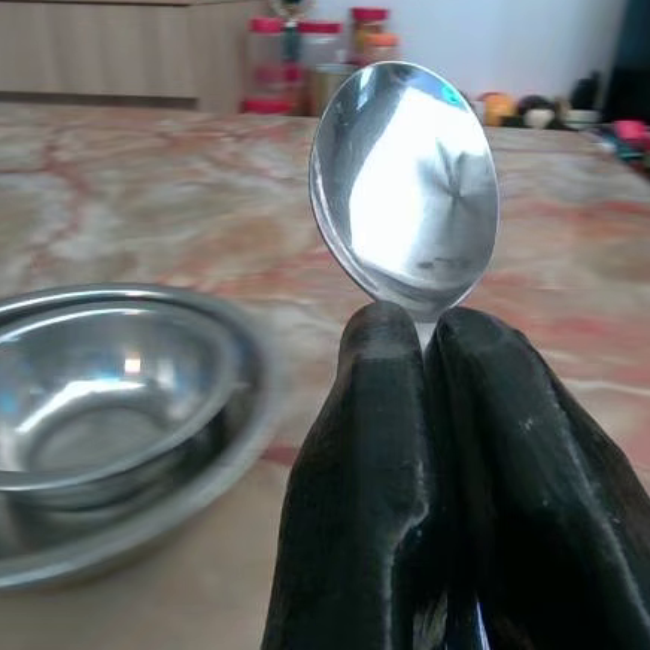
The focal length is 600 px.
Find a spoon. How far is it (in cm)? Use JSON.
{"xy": [404, 194], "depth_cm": 12.1}
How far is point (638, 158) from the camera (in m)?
0.91
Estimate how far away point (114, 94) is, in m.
0.94
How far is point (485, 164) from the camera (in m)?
0.13
